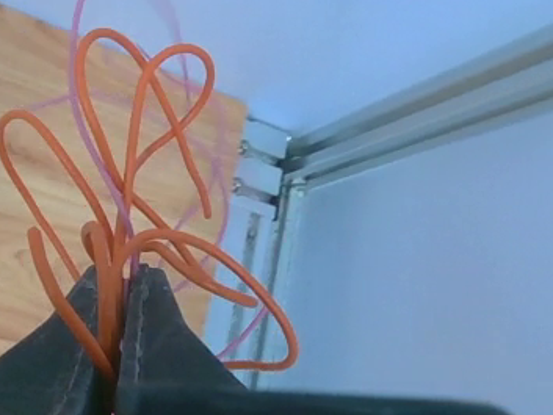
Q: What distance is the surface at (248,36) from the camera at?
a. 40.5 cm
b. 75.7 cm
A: a.
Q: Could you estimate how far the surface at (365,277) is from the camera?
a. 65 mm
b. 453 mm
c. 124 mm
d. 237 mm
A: b.
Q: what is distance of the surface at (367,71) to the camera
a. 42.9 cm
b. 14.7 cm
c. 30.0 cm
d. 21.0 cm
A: a.
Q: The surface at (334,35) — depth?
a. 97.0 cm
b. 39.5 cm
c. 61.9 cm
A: b.
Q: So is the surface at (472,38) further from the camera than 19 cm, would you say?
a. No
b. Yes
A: b.
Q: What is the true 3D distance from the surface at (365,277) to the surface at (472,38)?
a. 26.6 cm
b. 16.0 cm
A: b.
